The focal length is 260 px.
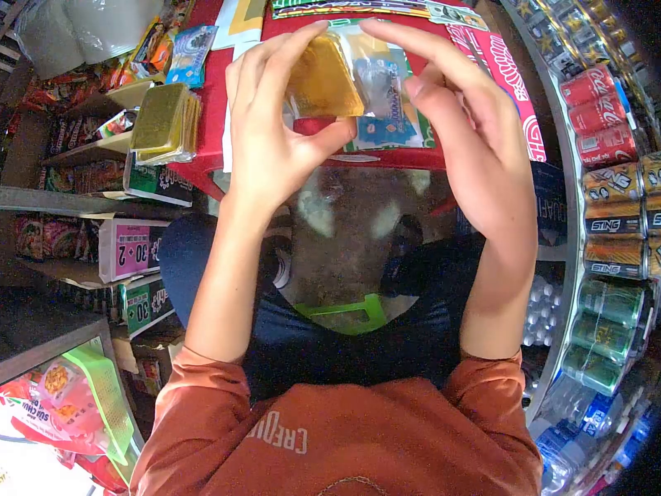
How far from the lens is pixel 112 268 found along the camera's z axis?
307 millimetres

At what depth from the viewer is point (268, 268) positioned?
66.6 centimetres

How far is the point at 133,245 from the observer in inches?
14.48

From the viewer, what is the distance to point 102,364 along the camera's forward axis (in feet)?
0.88

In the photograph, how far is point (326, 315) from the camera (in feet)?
2.09

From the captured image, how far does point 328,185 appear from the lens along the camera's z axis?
0.79 meters

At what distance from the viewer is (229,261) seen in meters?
0.23
